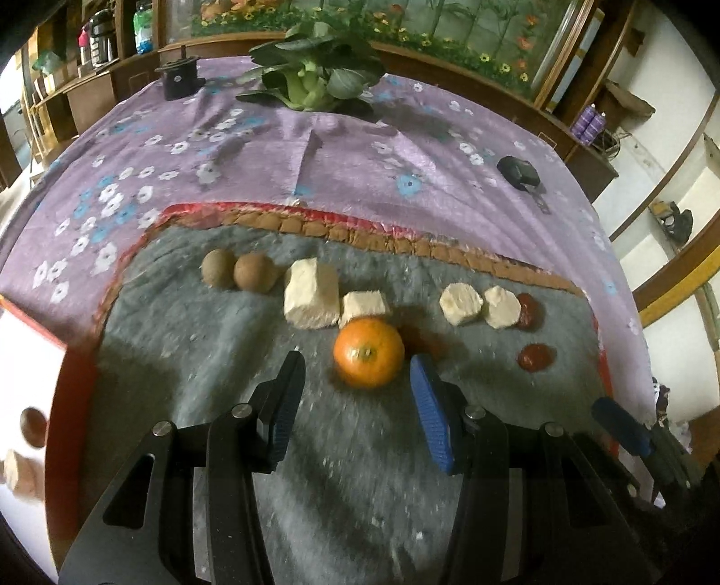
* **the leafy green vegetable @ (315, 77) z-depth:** 23.0 centimeters.
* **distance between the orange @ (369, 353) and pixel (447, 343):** 6.3 centimeters.
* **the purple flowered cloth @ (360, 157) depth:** 23.7 centimeters.
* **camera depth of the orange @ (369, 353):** 11.9 centimeters.
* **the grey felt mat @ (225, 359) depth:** 12.4 centimeters.
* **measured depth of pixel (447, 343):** 15.8 centimeters.
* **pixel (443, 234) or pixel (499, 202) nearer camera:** Pixel (443, 234).
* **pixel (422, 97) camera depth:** 38.8 centimeters.
